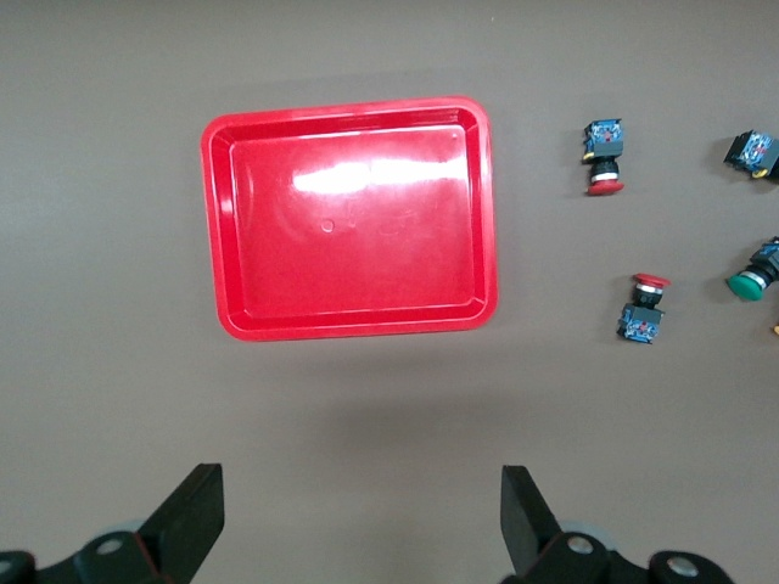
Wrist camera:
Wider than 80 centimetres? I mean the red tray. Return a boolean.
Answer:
false
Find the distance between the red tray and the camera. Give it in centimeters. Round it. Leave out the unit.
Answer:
57
